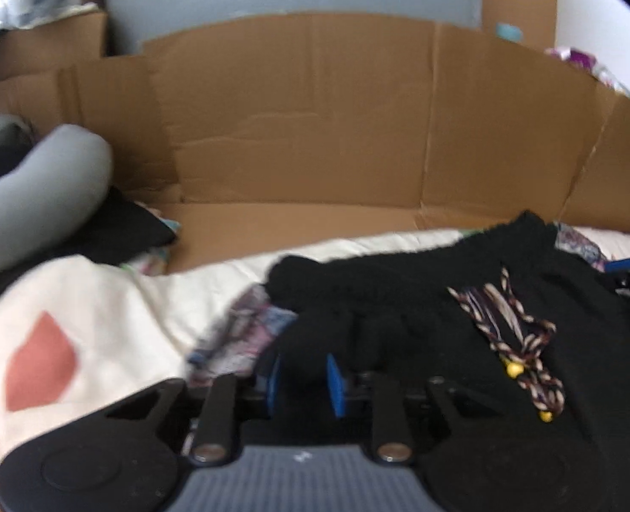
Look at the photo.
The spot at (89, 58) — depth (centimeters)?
approximately 22.8 centimeters
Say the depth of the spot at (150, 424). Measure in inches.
approximately 2.3 inches
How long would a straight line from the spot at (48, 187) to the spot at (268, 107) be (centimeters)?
approximately 21.9 centimeters
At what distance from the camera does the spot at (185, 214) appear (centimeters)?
approximately 35.1 centimeters
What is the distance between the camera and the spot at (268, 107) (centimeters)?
approximately 28.8 centimeters
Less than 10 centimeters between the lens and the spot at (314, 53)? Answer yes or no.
no
